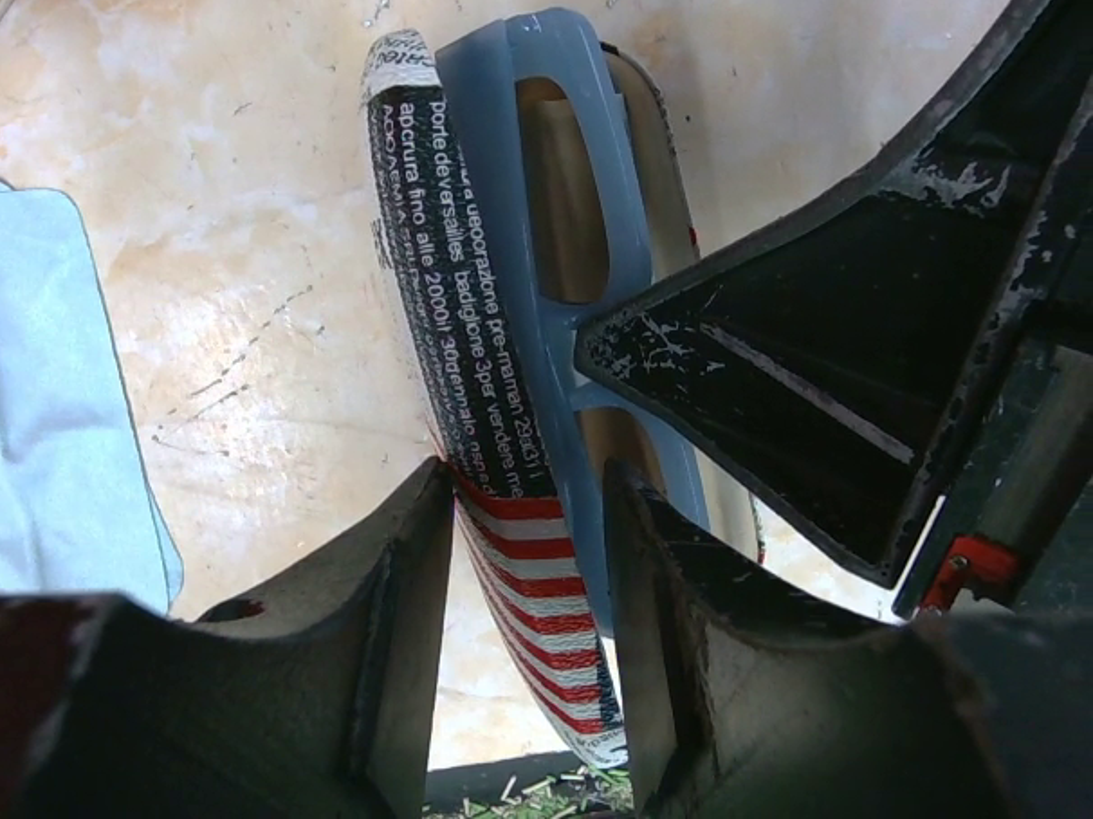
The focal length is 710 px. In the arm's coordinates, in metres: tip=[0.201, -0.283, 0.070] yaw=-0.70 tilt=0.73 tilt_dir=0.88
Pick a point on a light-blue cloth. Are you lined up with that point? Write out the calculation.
Light-blue cloth: pixel (49, 507)
Spot straight below the gripper: (529, 477)
Gap right in the picture: about -0.148 m
Gap up in the picture: about -0.025 m
Picture right, in the arm's axes = (cos(yaw), sin(yaw)) = (cos(-0.70), sin(-0.70)) = (0.765, -0.644)
Picture up, in the arm's axes = (-sin(yaw), cos(yaw)) = (0.644, 0.765)
Move = gap right * picture right + gap up * picture up = -0.148 * (0.765, -0.644) + (-0.025) * (0.644, 0.765) = (-0.129, 0.076) m
Target = tip + move = (0.201, -0.283) + (-0.129, 0.076) = (0.072, -0.207) m
Distance to move = sqrt((-0.129)^2 + 0.076^2) = 0.150 m
Lined up (within 0.02 m)? 0.150 >= 0.02, so no
